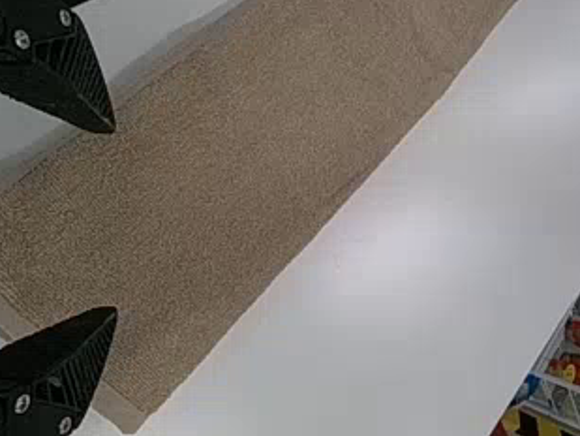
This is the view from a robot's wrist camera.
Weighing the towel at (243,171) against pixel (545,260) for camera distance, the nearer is the towel at (243,171).
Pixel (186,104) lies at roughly 26.4 cm from the camera.
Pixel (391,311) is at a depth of 39.4 cm.
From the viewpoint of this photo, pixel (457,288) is 45.1 cm away.
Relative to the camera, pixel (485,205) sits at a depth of 46.9 cm.
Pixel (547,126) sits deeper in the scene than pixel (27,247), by 31.5 cm.
